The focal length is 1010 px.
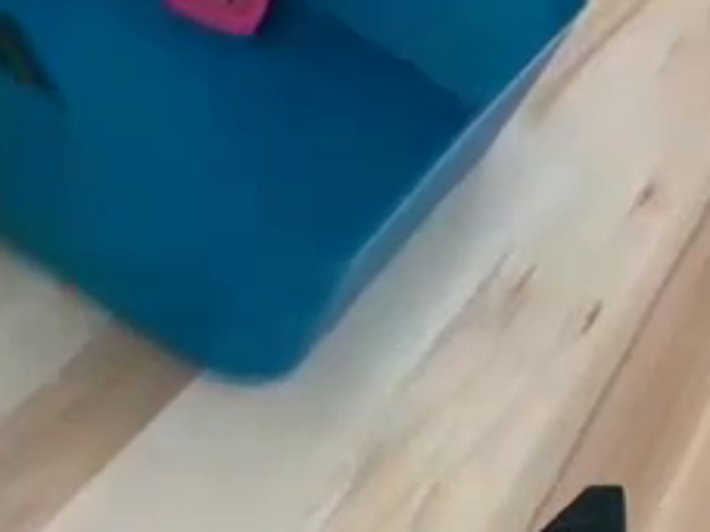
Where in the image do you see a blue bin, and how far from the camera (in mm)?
[235, 157], 347 mm

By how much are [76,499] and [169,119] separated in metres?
0.14

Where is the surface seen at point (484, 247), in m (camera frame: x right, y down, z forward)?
(0.045, -0.007, 0.351)

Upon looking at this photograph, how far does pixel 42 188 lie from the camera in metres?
0.27

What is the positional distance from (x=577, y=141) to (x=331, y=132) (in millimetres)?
103

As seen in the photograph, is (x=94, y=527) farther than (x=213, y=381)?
No

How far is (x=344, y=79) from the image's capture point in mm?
387

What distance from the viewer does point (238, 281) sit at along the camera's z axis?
0.25 meters

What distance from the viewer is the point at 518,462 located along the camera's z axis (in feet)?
0.97

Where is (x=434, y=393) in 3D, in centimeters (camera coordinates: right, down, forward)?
(2.4, 3.8, 30.5)

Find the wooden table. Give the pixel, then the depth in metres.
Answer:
[515,378], 0.316 metres

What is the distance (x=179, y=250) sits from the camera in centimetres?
25.7

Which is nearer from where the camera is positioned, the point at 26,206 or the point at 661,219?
the point at 26,206

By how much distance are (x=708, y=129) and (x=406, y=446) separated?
0.23m

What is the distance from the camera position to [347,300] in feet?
0.96

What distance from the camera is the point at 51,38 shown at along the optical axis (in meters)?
0.36

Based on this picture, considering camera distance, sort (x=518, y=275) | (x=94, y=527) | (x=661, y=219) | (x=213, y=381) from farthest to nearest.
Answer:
(x=661, y=219)
(x=518, y=275)
(x=213, y=381)
(x=94, y=527)

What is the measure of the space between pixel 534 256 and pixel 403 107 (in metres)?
0.08

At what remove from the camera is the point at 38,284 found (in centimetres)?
29.8
